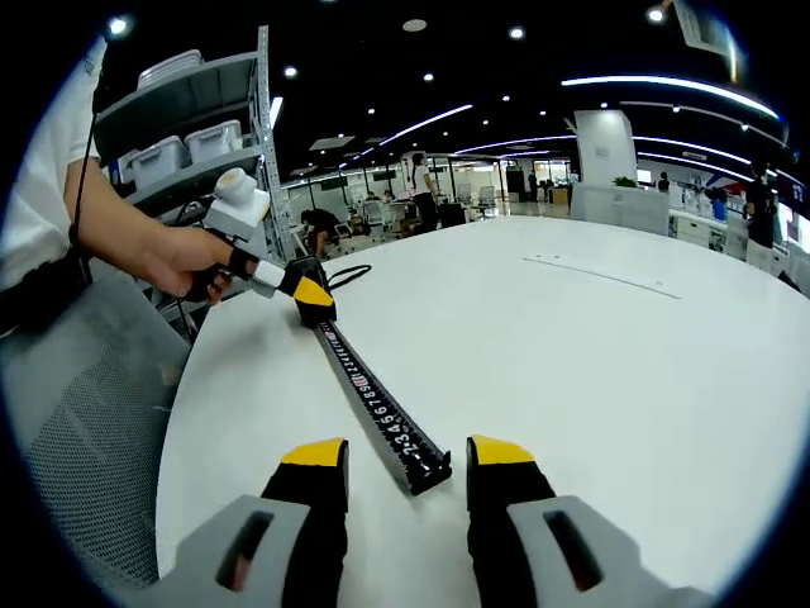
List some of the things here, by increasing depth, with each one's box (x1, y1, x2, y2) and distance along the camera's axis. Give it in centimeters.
- white office chair: [478, 186, 496, 219]; 500.7 cm
- white office chair: [363, 200, 392, 242]; 501.5 cm
- white office chair: [456, 184, 472, 204]; 522.4 cm

